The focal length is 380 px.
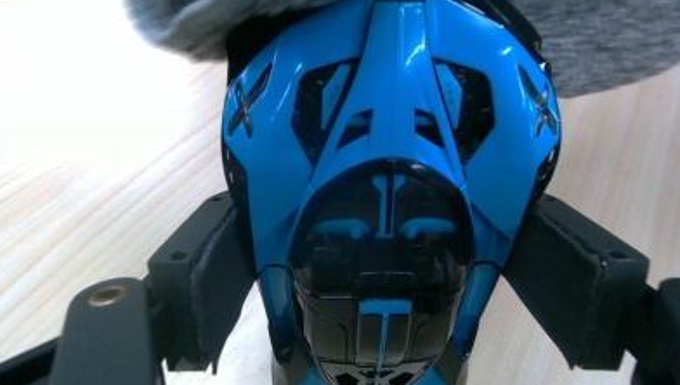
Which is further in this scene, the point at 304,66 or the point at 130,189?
the point at 130,189

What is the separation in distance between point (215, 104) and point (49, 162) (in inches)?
4.04

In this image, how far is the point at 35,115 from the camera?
0.790ft

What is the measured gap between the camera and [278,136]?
0.233ft

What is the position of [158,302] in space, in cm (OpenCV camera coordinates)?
(-3.0, 1.8, 6.2)

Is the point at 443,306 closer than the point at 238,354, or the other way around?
the point at 443,306

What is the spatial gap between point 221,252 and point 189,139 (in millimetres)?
183

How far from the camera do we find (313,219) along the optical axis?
76 mm

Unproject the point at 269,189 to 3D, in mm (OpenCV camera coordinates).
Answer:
(-14, -1, 75)

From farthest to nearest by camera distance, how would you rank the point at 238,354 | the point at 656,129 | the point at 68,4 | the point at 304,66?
the point at 68,4 → the point at 656,129 → the point at 238,354 → the point at 304,66

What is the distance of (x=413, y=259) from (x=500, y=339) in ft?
0.441

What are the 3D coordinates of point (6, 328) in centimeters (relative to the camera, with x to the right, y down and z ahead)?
(-15.3, 6.2, 17.3)

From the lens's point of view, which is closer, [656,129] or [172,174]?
[172,174]

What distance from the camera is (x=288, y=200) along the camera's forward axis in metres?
0.076

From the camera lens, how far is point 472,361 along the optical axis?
176 mm

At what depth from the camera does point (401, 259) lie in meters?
0.077

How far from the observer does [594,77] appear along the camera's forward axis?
10.5 centimetres

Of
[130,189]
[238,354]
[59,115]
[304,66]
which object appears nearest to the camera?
[304,66]

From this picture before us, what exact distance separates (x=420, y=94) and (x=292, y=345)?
65mm

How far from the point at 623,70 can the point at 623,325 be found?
78 mm

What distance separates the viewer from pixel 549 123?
2.75 inches

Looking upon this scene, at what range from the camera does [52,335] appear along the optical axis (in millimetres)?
172

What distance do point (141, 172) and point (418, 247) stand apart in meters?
0.198
